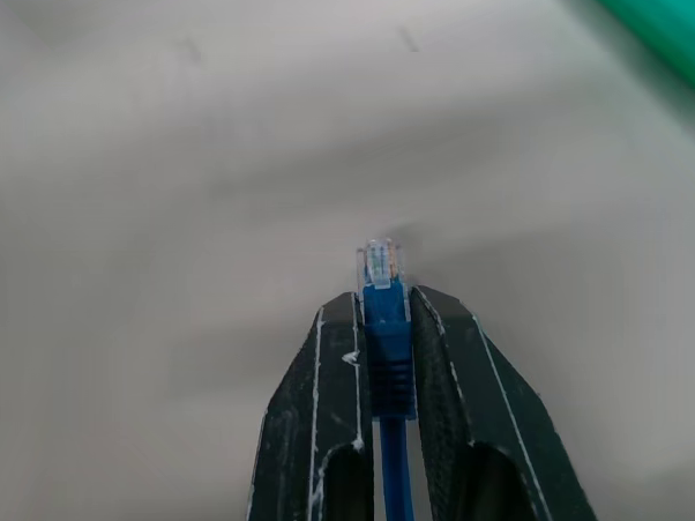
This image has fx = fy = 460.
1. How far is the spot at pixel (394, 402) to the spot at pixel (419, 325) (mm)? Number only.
16
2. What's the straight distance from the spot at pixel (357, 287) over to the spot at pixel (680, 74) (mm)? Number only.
123
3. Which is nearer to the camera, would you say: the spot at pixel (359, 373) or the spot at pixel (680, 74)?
spot at pixel (359, 373)
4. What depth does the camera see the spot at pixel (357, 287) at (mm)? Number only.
112
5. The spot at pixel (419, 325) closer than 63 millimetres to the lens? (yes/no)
No
